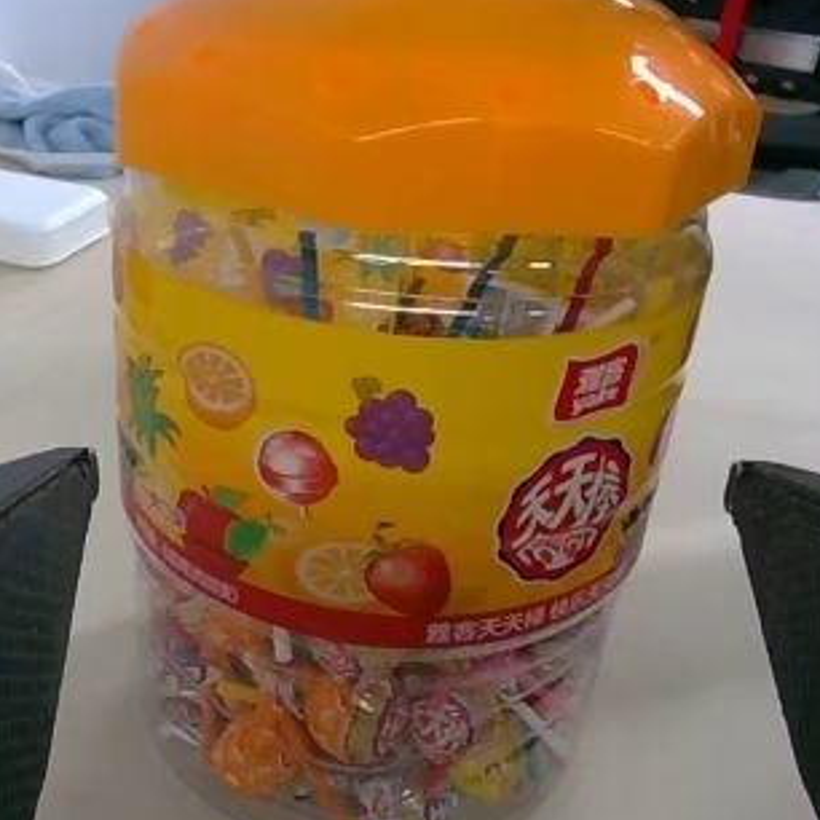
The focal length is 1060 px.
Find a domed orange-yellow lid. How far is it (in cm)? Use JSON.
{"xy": [381, 79], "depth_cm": 16.7}
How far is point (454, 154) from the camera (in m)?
0.165
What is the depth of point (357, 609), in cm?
21.2
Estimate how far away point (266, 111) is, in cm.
17.4
